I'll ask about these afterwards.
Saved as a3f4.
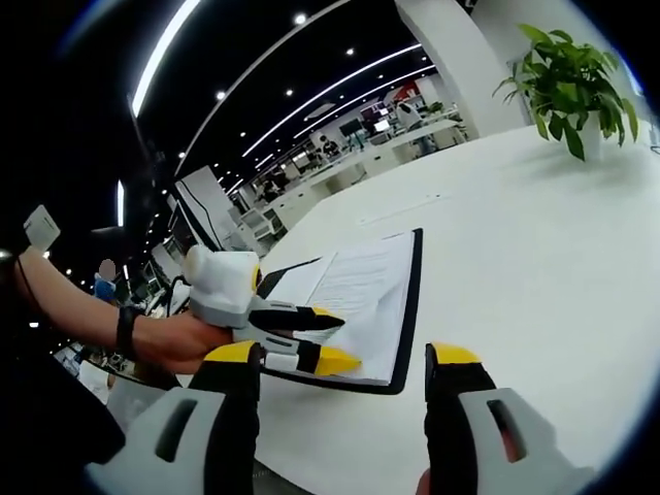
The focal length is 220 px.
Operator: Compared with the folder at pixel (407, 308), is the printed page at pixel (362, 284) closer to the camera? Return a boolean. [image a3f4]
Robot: False
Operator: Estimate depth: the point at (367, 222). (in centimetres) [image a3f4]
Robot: Approx. 59.7 cm
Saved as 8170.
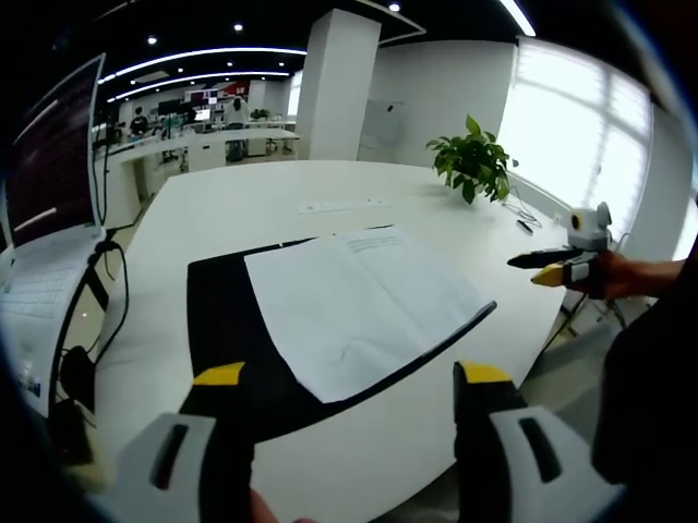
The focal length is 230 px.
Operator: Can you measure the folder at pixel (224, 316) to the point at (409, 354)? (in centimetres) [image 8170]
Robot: Approx. 25.2 cm
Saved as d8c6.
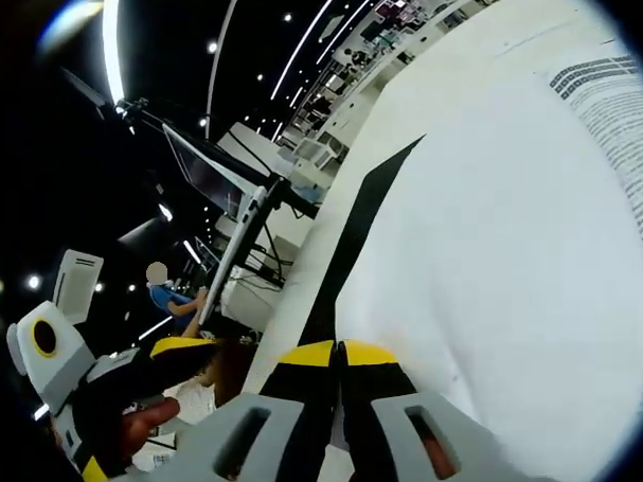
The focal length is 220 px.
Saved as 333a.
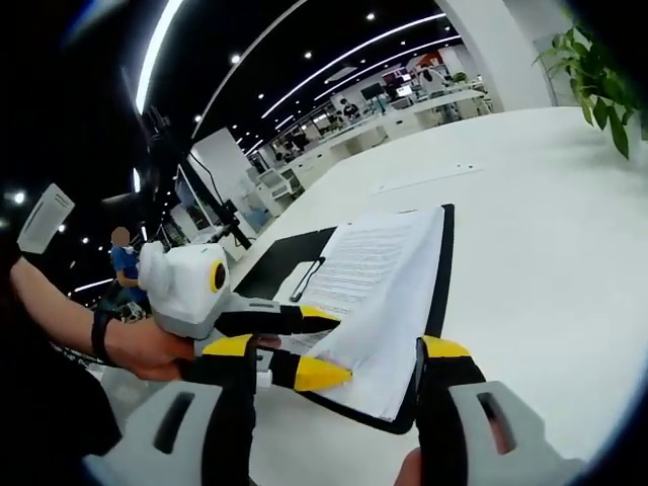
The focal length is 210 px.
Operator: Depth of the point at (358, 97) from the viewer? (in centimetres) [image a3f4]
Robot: Approx. 521.8 cm
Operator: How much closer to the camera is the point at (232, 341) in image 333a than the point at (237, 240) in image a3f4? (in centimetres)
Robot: 397.7 cm
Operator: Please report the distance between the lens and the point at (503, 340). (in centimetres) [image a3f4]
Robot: Approx. 15.3 cm
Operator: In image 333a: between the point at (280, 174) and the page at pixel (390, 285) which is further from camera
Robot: The point at (280, 174)
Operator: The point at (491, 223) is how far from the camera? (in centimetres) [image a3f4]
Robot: Approx. 30.0 cm
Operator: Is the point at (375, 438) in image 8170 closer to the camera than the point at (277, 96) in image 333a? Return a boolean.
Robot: True
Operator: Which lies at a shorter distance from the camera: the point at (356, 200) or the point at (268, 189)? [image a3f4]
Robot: The point at (356, 200)
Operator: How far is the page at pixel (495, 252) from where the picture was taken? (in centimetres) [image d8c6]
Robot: Approx. 9.1 cm
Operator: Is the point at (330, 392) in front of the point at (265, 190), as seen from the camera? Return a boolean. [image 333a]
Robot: True
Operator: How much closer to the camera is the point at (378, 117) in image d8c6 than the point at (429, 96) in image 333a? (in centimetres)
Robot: 255.3 cm
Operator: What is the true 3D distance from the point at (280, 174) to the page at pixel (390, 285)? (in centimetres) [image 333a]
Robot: Approx. 330.5 cm
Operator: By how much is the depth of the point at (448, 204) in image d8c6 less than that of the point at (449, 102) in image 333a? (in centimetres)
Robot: 139.9 cm
